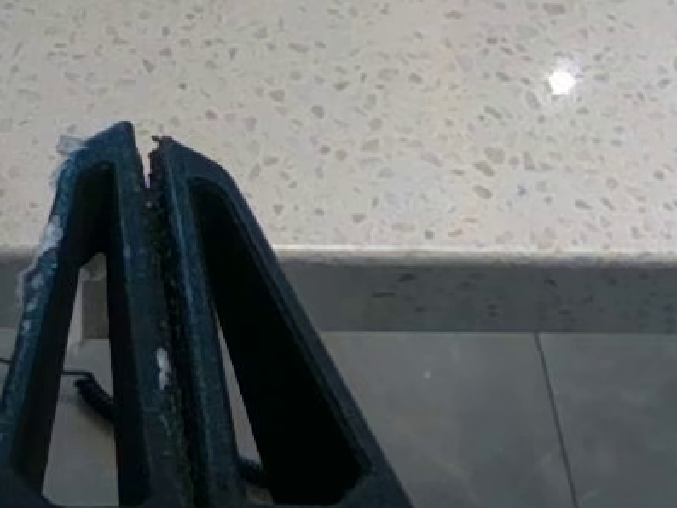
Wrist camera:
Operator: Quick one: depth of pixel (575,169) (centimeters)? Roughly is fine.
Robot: 29 centimeters.
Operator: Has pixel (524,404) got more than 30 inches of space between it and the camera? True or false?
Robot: True.
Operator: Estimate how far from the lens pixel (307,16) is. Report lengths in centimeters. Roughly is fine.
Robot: 30 centimeters.
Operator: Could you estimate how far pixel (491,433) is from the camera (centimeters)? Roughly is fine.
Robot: 121 centimeters.
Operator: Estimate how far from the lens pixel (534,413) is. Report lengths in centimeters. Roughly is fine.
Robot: 123 centimeters.
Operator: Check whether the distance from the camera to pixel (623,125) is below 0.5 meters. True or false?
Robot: True.
